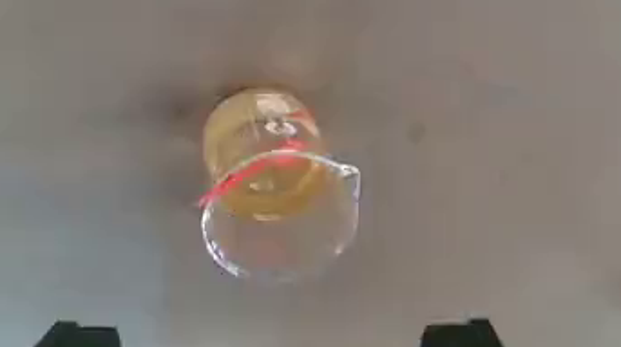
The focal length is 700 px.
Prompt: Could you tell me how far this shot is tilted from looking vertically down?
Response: 30°

